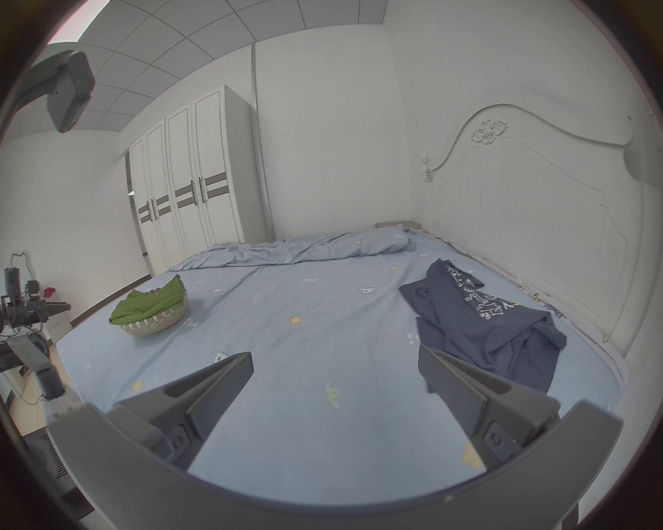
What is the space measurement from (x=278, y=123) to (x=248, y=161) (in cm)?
53.7

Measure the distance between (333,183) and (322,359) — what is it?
1.751 m

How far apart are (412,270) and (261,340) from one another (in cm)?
57.3

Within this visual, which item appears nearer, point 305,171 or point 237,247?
point 237,247

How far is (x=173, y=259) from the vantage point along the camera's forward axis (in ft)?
5.451

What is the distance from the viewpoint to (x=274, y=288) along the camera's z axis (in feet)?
2.112

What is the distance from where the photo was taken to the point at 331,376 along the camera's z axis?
282mm

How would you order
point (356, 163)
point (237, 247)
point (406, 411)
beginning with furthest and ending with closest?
point (356, 163) > point (237, 247) > point (406, 411)

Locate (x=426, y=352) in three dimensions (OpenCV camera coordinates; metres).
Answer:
(0.050, 0.045, 0.082)

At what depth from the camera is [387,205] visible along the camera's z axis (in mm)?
1760

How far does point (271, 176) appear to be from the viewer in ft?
5.772

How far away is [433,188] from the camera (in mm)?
1043

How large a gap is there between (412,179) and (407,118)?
1.995 feet

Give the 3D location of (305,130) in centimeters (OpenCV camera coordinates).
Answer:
(-25.9, -138.4, 156.1)

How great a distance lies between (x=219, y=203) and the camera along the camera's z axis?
1.394 meters

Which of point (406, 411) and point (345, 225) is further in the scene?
point (345, 225)

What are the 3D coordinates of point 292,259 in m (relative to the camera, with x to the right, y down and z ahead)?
(-0.190, -0.035, 0.901)

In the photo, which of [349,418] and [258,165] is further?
[258,165]

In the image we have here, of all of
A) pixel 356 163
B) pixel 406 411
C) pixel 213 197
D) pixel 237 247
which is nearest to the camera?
pixel 406 411

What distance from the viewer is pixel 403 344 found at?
329 mm

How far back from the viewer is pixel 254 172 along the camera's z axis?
1.675 meters

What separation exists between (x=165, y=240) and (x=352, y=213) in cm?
212.6

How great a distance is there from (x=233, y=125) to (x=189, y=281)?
1.421 meters
